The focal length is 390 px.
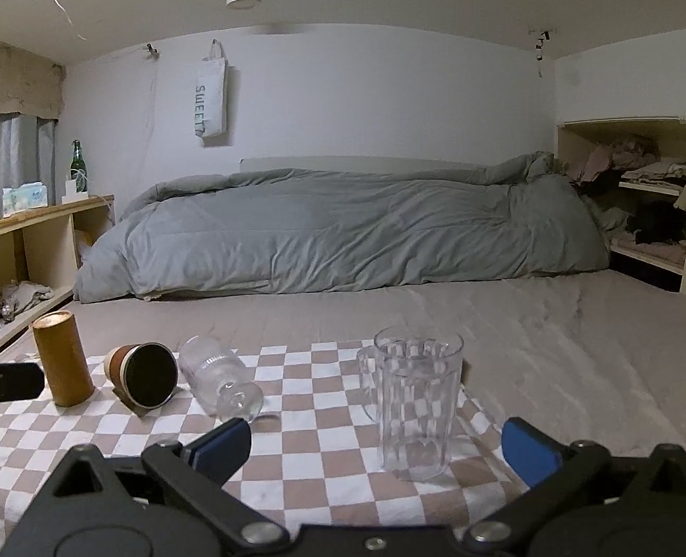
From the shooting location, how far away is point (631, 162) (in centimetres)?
128.0

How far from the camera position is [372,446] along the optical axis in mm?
368

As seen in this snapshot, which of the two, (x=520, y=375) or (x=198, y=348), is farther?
(x=520, y=375)

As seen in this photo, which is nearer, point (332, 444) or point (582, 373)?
point (332, 444)

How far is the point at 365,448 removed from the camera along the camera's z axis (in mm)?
366

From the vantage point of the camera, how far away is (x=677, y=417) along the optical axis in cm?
41.2

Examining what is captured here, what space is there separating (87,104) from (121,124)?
225 millimetres

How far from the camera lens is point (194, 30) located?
123.9cm

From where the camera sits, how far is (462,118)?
4.922ft

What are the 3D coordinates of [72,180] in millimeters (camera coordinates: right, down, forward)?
(-1019, -397, 1178)

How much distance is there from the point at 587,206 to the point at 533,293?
0.66 m

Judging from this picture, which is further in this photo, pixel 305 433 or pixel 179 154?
pixel 179 154

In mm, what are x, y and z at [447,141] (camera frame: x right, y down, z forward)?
(421, -583, 1522)

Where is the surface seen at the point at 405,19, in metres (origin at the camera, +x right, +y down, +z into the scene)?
(0.214, -1.038, 1.280)

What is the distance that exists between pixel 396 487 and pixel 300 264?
89.3 cm

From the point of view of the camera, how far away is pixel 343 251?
1186 millimetres

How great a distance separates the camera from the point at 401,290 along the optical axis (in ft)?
3.72

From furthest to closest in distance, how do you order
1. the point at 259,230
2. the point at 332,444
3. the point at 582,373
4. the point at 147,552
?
the point at 259,230
the point at 582,373
the point at 332,444
the point at 147,552

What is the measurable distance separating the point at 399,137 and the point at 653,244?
3.569 feet

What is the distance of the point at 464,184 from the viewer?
1444mm

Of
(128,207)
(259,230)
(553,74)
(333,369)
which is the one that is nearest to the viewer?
(333,369)

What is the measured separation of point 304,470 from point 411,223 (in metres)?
1.04

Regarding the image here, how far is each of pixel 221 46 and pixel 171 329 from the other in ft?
3.74
